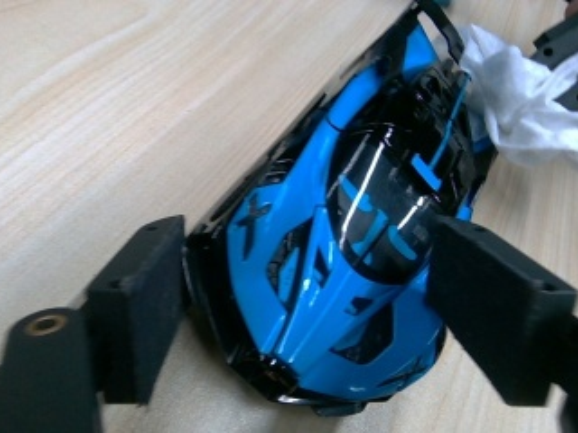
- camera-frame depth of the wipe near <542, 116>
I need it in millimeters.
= 131
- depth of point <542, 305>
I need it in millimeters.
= 65
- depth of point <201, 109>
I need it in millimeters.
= 146
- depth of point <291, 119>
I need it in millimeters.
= 160
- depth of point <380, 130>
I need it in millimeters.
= 97
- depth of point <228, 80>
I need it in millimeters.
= 159
